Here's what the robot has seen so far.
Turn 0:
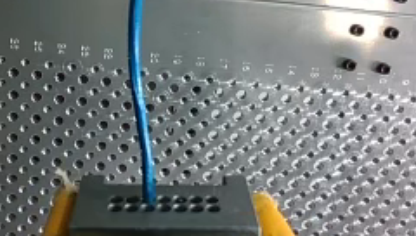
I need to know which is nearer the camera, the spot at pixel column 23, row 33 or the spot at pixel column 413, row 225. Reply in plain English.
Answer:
Pretty sure it's the spot at pixel column 23, row 33.
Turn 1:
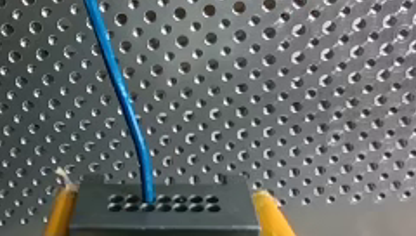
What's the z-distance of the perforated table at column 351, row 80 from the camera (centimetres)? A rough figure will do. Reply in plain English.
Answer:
39 centimetres or so.
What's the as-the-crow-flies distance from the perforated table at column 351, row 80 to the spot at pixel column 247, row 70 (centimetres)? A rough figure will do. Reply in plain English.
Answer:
Close to 8 centimetres.
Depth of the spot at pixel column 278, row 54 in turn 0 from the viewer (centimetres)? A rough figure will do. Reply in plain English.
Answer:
Maybe 46 centimetres.
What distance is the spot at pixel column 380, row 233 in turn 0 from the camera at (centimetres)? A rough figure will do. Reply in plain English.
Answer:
Maybe 52 centimetres.
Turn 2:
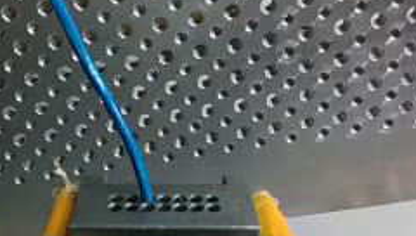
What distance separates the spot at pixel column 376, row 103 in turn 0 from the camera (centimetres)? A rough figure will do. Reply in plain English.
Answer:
About 48 centimetres from the camera.
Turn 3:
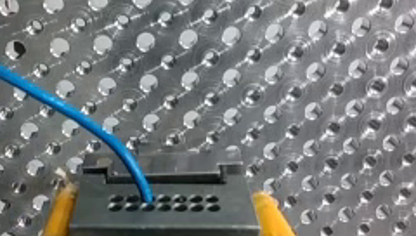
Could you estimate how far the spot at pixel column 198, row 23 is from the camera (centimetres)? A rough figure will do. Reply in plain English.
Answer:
Estimated at 24 centimetres.
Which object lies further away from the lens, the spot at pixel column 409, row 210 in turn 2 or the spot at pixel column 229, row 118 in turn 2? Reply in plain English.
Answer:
That's the spot at pixel column 409, row 210 in turn 2.
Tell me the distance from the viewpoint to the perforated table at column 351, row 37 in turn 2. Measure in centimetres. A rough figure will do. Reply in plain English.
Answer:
I'd estimate 31 centimetres.
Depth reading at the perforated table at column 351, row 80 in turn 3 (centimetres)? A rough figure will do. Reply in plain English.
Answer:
It's 26 centimetres away.
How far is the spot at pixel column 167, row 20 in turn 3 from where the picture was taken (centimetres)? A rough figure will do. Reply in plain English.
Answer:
Looks like 24 centimetres.
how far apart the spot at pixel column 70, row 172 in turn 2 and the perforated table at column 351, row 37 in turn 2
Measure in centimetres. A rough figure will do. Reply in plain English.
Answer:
It comes to 19 centimetres.
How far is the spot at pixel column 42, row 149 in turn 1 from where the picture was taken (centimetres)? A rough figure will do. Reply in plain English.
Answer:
The spot at pixel column 42, row 149 in turn 1 sits about 41 centimetres away.
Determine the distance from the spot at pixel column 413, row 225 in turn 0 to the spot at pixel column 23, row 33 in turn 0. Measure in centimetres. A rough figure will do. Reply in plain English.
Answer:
Best guess: 40 centimetres.
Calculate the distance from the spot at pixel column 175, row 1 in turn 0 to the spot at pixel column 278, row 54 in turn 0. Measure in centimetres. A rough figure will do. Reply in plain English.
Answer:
About 10 centimetres.
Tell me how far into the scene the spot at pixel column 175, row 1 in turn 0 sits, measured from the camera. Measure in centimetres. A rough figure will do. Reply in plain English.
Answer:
Around 43 centimetres.
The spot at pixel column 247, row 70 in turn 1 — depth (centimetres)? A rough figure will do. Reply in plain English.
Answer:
About 38 centimetres.
